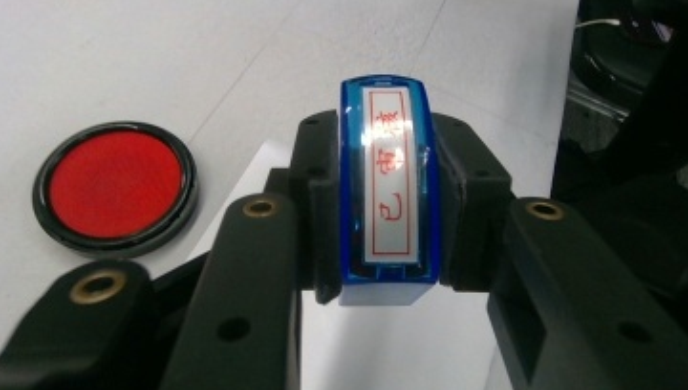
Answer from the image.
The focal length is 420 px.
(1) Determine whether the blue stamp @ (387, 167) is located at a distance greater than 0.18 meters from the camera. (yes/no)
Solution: No
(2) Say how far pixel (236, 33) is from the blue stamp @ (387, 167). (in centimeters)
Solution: 21.0 centimeters
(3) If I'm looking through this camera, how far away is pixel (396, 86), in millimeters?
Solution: 103 millimeters
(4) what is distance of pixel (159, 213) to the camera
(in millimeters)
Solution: 187 millimeters
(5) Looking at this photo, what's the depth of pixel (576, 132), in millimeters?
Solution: 1074 millimeters
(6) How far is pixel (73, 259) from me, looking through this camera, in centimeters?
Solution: 18.3 centimeters
